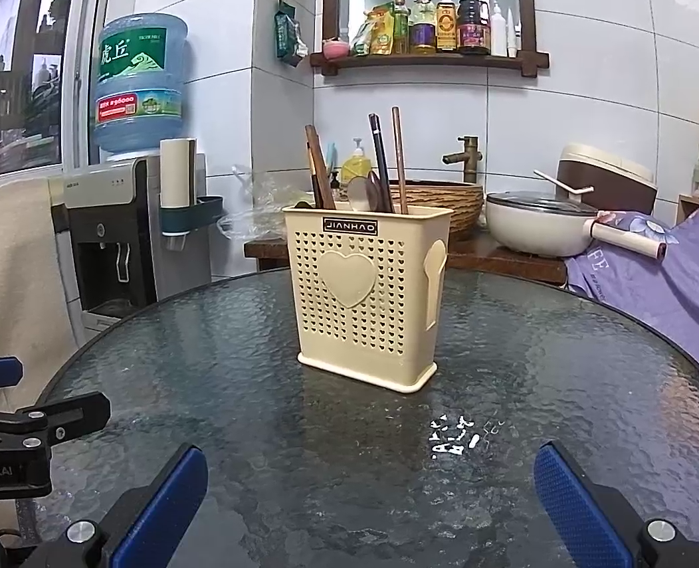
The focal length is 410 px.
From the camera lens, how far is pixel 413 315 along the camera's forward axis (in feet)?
1.083

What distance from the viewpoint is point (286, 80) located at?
114.8 centimetres

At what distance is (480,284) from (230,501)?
56.7 cm

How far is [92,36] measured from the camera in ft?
3.028

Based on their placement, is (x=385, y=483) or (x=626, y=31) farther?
(x=626, y=31)

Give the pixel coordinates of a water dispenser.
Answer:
(123, 244)

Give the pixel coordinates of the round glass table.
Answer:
(602, 403)

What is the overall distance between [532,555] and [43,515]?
31.7 centimetres

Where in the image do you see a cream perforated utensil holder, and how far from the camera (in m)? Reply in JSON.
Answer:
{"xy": [369, 307], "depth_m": 0.347}

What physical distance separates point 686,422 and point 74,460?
532 mm

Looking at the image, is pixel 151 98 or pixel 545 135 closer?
pixel 151 98

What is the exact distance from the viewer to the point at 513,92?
1137mm

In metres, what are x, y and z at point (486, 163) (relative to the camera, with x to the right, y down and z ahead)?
(0.434, -0.399, 1.232)

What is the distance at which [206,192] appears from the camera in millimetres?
1114

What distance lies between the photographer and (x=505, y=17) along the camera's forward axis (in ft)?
3.429

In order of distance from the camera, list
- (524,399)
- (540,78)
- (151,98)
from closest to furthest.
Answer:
(524,399), (151,98), (540,78)

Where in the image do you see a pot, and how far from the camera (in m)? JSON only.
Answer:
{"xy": [542, 220], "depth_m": 0.811}

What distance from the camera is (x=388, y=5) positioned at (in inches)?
43.51

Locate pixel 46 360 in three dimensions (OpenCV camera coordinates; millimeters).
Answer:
(-870, 190, 919)

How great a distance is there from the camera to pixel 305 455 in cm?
27.3

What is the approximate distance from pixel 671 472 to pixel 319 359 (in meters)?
0.337

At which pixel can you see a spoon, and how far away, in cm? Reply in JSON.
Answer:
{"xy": [363, 190], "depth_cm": 38.3}
